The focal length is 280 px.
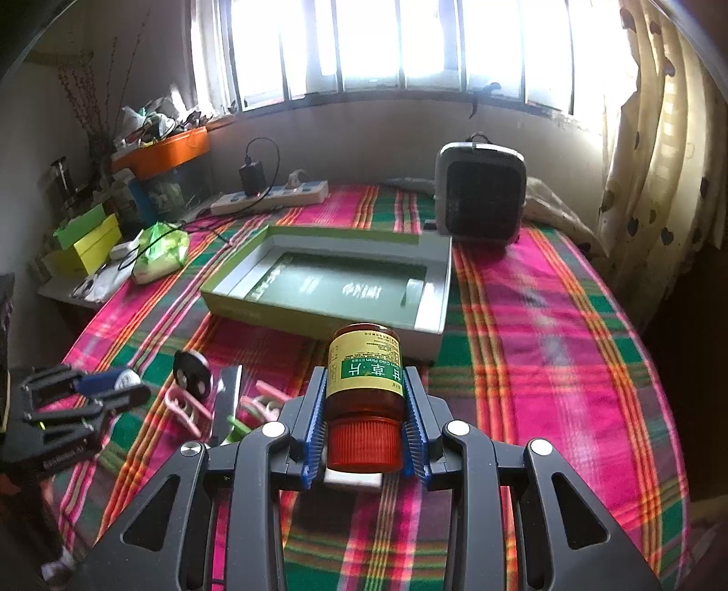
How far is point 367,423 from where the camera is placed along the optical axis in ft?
0.28

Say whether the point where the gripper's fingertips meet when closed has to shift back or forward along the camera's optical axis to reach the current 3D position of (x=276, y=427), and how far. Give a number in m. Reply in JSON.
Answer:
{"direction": "back", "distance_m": 0.053}

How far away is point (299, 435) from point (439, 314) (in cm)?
20.5

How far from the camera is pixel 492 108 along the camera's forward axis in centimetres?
45.2

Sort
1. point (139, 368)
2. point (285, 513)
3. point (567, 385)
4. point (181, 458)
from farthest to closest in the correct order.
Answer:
point (139, 368), point (567, 385), point (285, 513), point (181, 458)

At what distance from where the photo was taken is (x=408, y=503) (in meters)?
0.14

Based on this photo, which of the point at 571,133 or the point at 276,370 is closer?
the point at 276,370

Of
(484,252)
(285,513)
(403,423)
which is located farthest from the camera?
(484,252)

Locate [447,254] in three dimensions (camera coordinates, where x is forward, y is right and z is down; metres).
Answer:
(0.309, 0.098, -0.058)

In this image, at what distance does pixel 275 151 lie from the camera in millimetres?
600

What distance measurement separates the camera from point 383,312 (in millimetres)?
264

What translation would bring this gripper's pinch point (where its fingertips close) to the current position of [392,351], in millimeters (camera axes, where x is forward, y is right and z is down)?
(-21, 11, -18)

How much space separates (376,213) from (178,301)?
0.33 metres

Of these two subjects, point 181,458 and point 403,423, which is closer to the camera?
point 181,458

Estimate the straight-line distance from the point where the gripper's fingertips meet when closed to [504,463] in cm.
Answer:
7.8

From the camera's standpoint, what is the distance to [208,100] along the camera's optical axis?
0.56m

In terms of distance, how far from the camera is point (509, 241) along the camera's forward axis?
12.76 inches

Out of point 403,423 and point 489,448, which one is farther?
point 403,423

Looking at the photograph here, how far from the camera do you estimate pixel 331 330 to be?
230 mm

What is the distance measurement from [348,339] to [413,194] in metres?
0.48

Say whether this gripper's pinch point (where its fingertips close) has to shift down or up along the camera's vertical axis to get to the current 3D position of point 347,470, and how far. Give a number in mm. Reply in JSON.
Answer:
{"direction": "down", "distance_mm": 21}

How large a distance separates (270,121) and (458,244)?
55.3 cm

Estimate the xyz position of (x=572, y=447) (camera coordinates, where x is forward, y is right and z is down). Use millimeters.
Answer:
(140, 152, 103)

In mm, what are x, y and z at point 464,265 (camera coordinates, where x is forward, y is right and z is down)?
(315, 121, -47)

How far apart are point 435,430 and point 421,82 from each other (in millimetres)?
669

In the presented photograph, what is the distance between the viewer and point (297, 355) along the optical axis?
0.760ft

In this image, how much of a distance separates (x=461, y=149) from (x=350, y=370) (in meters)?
0.30
